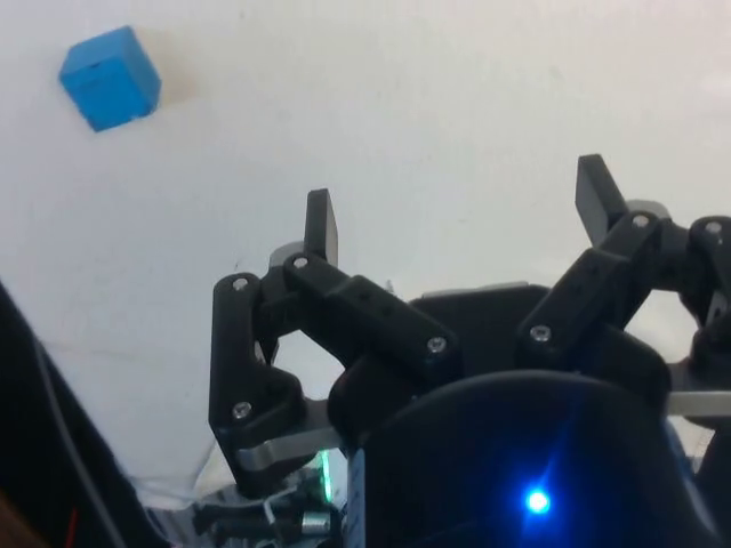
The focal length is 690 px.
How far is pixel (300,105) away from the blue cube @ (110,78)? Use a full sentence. Measured in 3D, the distance from pixel (300,105) to the blue cube @ (110,78) is 15.2cm.
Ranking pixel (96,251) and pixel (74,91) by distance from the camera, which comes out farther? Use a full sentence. Between pixel (74,91) and pixel (96,251), the one that lies farther from the camera is pixel (96,251).
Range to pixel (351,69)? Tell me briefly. The camera sees pixel (351,69) at a depth of 56.4cm.
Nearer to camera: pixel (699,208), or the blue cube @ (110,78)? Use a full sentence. Comparing how far pixel (699,208) and the blue cube @ (110,78) are from the camera, the nearer is the blue cube @ (110,78).
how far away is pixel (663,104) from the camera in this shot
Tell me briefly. The camera depth at pixel (663,104) is 61.3cm.
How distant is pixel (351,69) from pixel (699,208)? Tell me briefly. Taking depth into account, pixel (699,208) and pixel (351,69) are 38.3cm apart.
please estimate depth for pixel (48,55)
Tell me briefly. The camera sees pixel (48,55) at a depth of 53.6cm.
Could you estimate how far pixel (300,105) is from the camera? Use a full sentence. From the look of it, pixel (300,105) is 58.2cm from the camera.
